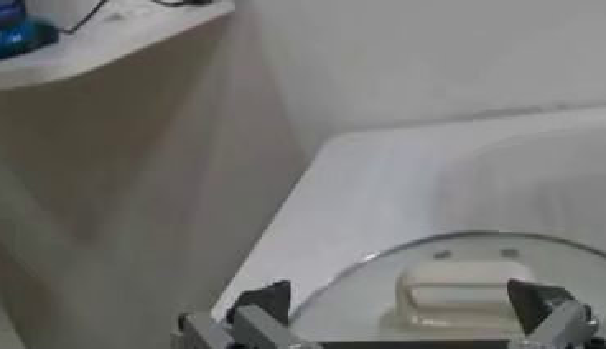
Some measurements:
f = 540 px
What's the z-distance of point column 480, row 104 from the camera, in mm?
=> 704
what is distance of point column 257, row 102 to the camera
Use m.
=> 0.803
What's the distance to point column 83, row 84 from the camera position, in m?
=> 0.874
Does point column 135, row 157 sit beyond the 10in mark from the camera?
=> yes
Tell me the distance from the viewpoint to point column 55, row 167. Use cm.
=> 96.3
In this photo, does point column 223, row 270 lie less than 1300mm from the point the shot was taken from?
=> yes
